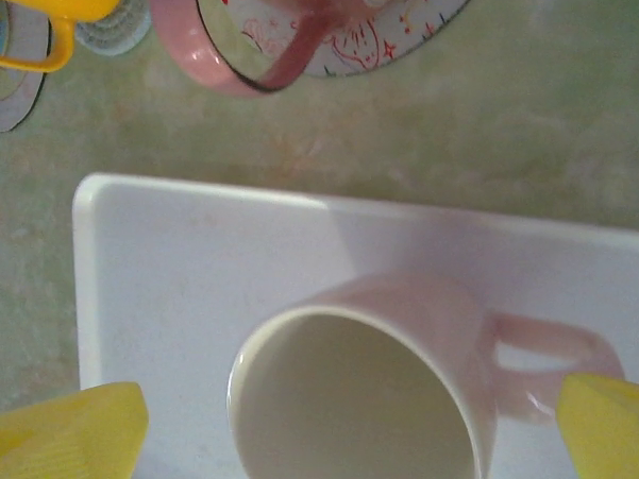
the cup at (324, 5) in-plane end effector correction (cm; use signs: + is left and up) = (+0.9, +8.7)
jaw tip to the handle at (570, 340) distance (cm) = 13.1
the white tray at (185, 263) left or right of hand = left
remaining gripper advance to the cup at (324, 5) (cm) = 12.5
